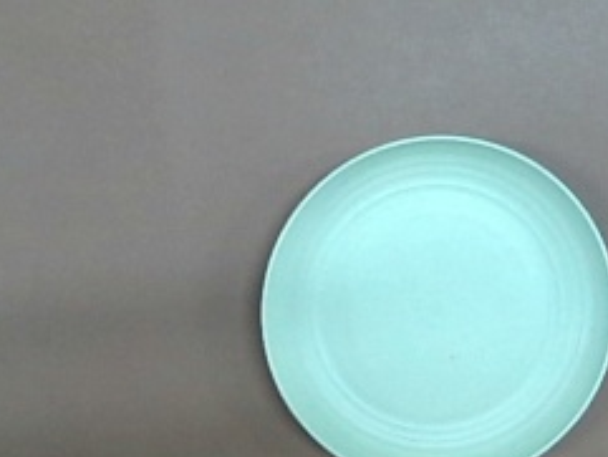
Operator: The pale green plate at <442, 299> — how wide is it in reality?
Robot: Roughly 22.3 centimetres
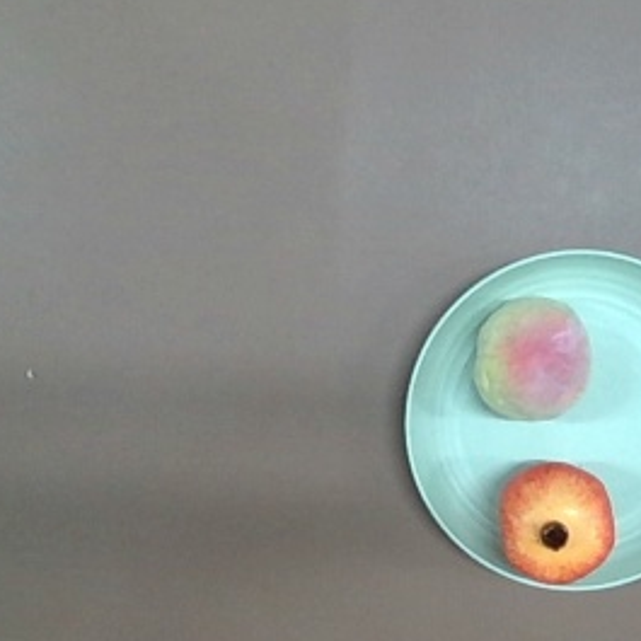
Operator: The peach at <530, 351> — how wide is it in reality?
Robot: Roughly 6.8 centimetres
